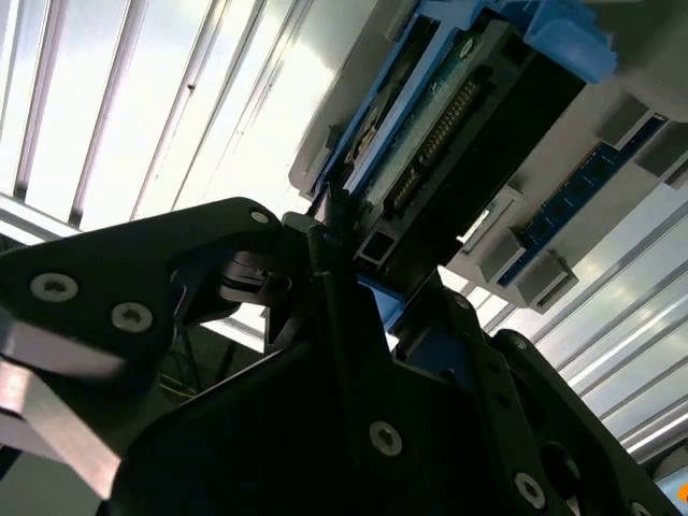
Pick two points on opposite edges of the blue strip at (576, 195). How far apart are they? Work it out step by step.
Physical size ≈ 1.8 cm
Opposite edges: (564, 184), (585, 204)
Apparent size = √((585 − 564)² + (204 − 184)²) = 29 px
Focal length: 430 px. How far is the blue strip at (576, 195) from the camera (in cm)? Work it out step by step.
Distance from the camera = focal length × physical size ÷ apparent size = 430 × 1.8 ÷ 29 = 26.7 cm
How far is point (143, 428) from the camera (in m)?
0.062
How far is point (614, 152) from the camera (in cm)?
24.9
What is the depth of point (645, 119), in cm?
23.5
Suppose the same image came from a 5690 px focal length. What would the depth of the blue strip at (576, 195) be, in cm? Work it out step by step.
Distance from the camera = focal length × physical size ÷ apparent size = 5690 × 1.8 ÷ 29 = 353.2 cm
